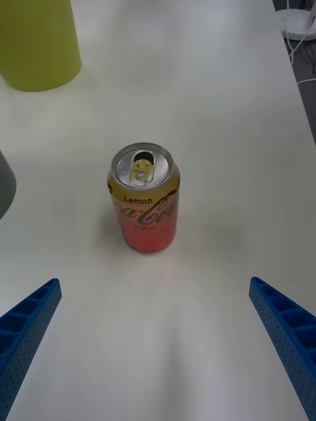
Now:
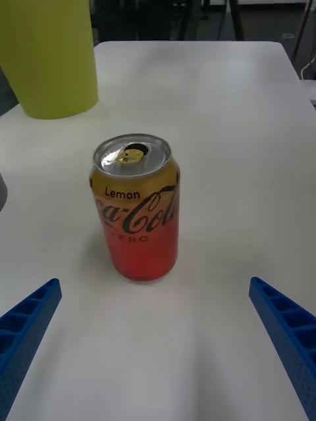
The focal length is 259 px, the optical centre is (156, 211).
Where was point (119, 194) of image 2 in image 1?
[136, 201]
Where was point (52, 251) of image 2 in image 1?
[71, 232]
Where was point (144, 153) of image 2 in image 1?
[152, 163]
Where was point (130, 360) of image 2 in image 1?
[148, 312]
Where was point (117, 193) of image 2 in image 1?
[134, 200]
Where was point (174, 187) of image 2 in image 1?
[176, 190]
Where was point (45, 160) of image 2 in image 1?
[43, 140]
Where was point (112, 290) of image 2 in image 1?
[126, 261]
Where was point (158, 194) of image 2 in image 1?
[166, 198]
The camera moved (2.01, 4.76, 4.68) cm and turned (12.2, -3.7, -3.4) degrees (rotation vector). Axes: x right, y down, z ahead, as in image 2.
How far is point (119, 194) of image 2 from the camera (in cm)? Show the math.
Match in image 1: (136, 201)
Lens distortion: small
Corrected for the turn = (136, 201) rotated by (-12.2, 3.7, 3.4) degrees = (152, 256)
Parallax in y = 256 - 194 = 62 px
Pixels from centre = 256 - 211 = 45 px
Depth = (focal length × move down - pixels from centre × move ahead) / parallax = (259 × 4.76 - 45 × 4.68) / 62 = (1232.84 - 210.6) / 62 = 1022.24 / 62 = 16.5 cm
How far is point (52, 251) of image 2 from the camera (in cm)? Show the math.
Match in image 1: (71, 232)
Lens distortion: small
Corrected for the turn = (71, 232) rotated by (-12.2, 3.7, 3.4) degrees = (84, 284)
Parallax in y = 284 - 251 = 33 px
Pixels from centre = 284 - 211 = 73 px
Depth = (focal length × move down - pixels from centre × move ahead) / parallax = (259 × 4.76 - 73 × 4.68) / 33 = (1232.84 - 341.64) / 33 = 891.2 / 33 = 27.0 cm
